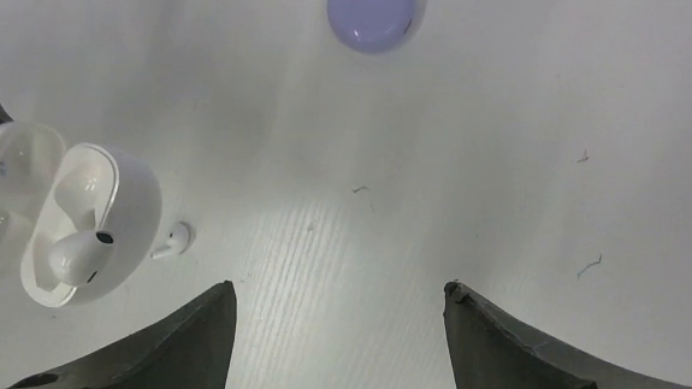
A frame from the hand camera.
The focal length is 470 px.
> Comparing the white earbud at (78, 255) with the lilac disc at (371, 5), which one lies closer to the fingertips of the gripper?
The white earbud.
> With the lilac disc at (371, 5) as the goal, is the required motion of the charging case at (30, 192) to the left or to the right in the image?
Right.
> To get to the charging case at (30, 192), which way along the depth axis does the lilac disc at (371, 5) move, closer to the camera or farther from it?
Closer.
